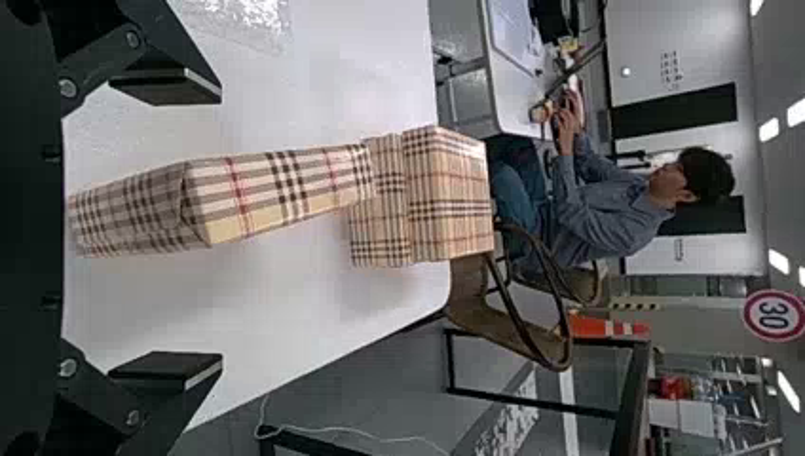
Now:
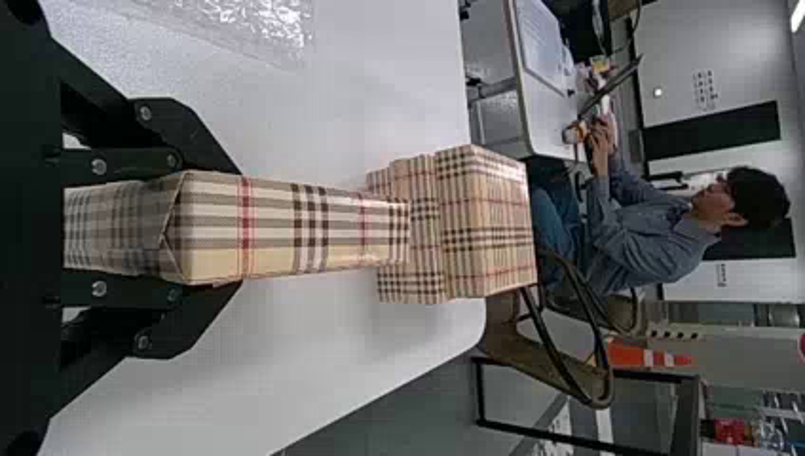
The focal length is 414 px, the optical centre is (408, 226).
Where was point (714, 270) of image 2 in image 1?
[672, 245]
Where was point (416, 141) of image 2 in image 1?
[386, 120]
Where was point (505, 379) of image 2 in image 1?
[476, 349]
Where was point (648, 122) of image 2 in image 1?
[616, 101]
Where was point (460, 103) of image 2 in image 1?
[428, 85]
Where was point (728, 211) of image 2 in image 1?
[680, 189]
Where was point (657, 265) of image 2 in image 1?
[616, 239]
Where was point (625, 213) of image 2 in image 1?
[588, 190]
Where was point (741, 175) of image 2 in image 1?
[690, 155]
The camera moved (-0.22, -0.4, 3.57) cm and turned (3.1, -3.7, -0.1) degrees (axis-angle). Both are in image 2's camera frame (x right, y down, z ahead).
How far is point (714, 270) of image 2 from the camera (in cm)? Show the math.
Match in image 1: (672, 245)
Lens distortion: small
With the camera's turn undone = (672, 245) rotated by (-3.1, 3.7, 0.1) degrees = (712, 269)
Shift in x = 712 - 714 = -2 px, too small to triangulate
Estimated depth ≈ 711.1 cm
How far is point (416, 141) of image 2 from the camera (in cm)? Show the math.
Match in image 1: (386, 120)
Lens distortion: small
With the camera's turn undone = (386, 120) rotated by (-3.1, 3.7, 0.1) degrees = (413, 144)
Shift in x = 413 - 416 = -3 px, too small to triangulate
Estimated depth ≈ 38.8 cm
